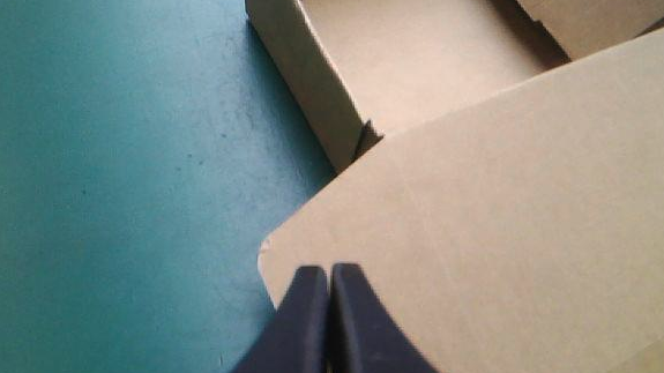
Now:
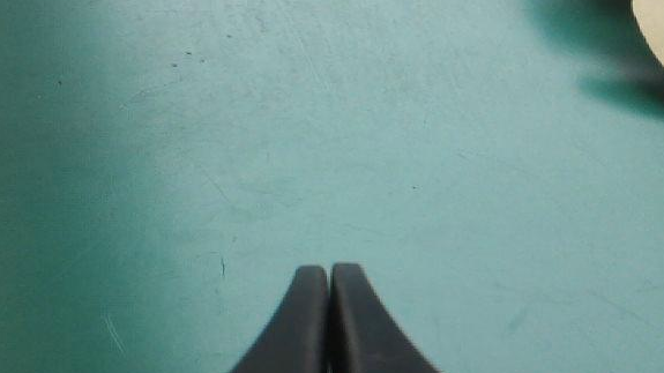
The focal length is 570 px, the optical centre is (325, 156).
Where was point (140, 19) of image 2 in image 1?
[147, 120]
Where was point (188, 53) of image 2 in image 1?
[189, 156]
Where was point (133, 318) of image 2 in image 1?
out of view
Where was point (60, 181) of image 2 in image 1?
[92, 288]
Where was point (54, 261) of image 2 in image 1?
[93, 360]
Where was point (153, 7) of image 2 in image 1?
[158, 107]
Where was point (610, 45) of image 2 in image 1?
hidden
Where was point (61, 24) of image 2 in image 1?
[81, 131]
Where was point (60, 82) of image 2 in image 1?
[85, 190]
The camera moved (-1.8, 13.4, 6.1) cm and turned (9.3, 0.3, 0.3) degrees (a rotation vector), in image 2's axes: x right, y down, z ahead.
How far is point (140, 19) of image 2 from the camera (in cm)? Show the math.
In image 1: (147, 120)
Lens distortion: small
Without the rotation = (147, 120) rotated by (-9.3, -0.3, -0.3) degrees = (143, 214)
Parallax in y = 214 - 19 = 195 px
Pixels from centre = 214 - 156 = 58 px
Depth = (focal length * move down - pixels from centre * move ahead) / parallax = (570 * 13.4 - 58 * 6.1) / 195 = (7638 - 353.8) / 195 = 7284.2 / 195 = 37.4 cm
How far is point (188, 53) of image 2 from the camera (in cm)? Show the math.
In image 1: (189, 156)
Lens distortion: small
Without the rotation = (189, 156) rotated by (-9.3, -0.3, -0.3) degrees = (184, 250)
Parallax in y = 250 - 53 = 197 px
Pixels from centre = 250 - 156 = 94 px
Depth = (focal length * move down - pixels from centre * move ahead) / parallax = (570 * 13.4 - 94 * 6.1) / 197 = (7638 - 573.4) / 197 = 7064.6 / 197 = 35.9 cm
